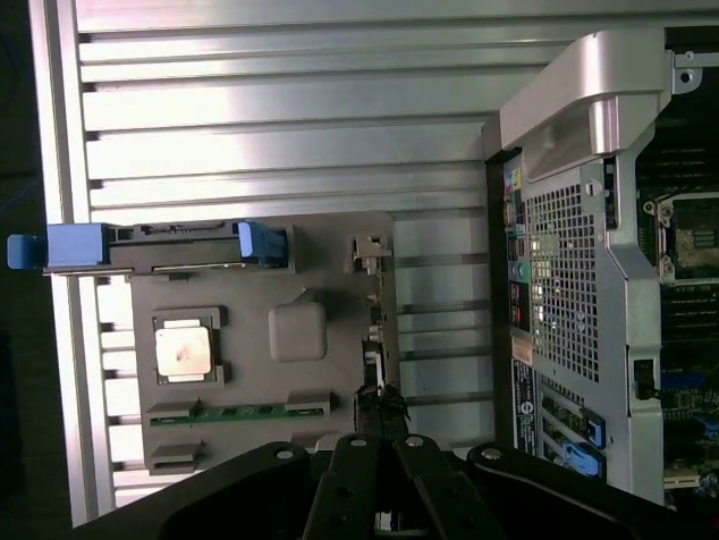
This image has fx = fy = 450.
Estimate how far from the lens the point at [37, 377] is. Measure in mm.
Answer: 1216
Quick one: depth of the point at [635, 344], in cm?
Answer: 21.4
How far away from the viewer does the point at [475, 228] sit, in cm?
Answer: 38.1
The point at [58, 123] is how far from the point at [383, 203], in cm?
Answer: 28.0
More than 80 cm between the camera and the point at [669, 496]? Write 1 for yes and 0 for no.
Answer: 0
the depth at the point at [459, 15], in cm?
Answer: 37.4
